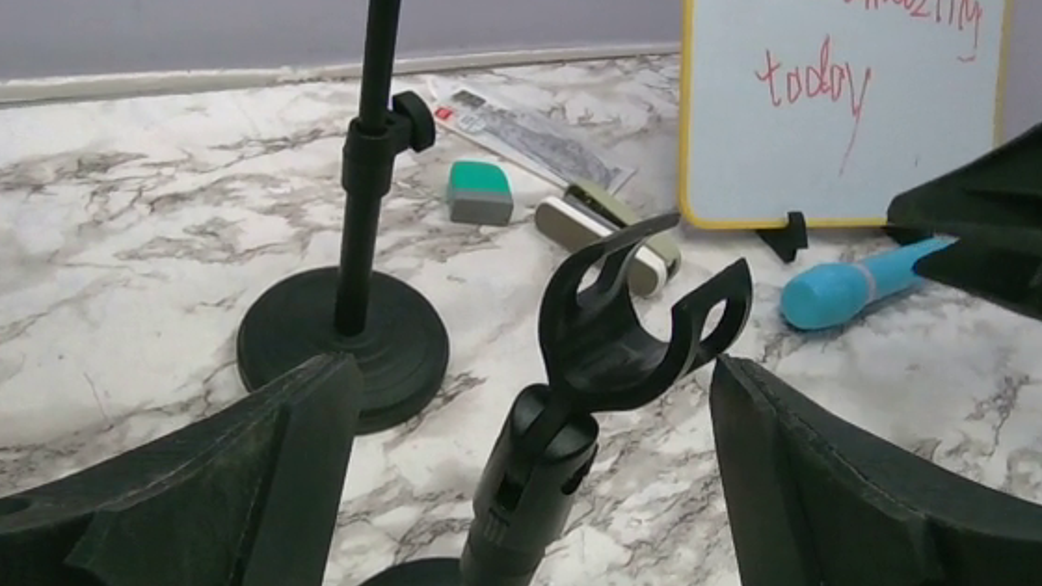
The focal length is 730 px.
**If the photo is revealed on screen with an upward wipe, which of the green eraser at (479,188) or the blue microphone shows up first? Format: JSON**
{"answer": "the blue microphone"}

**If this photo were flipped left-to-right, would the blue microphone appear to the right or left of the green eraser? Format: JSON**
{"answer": "left"}

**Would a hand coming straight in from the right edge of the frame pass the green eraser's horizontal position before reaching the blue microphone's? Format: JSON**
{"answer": "no"}

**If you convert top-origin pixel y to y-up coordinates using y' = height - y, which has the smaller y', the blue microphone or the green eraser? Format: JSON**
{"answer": "the blue microphone"}

